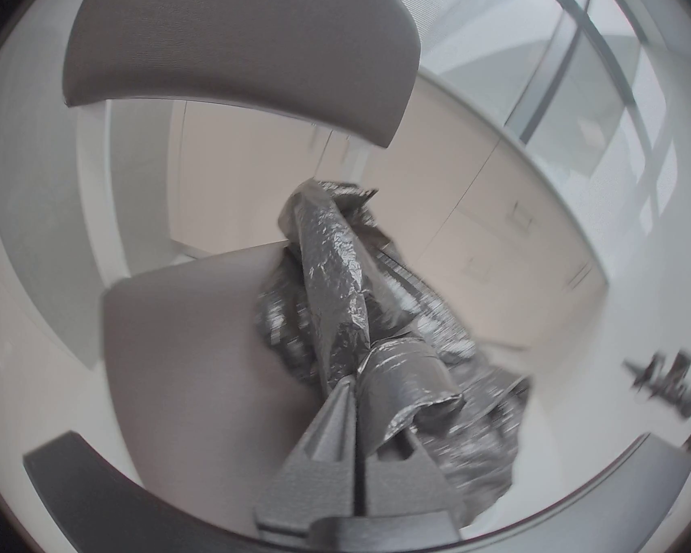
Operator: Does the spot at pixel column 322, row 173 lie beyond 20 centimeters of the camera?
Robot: Yes.
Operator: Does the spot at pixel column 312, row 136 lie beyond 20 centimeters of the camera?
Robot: Yes.
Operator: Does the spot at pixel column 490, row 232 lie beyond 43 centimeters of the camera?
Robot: Yes.
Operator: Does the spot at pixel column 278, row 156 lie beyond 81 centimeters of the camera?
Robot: No.
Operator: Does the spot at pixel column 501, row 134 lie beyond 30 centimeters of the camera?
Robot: Yes.
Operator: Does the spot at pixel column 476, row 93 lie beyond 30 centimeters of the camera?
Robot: Yes.
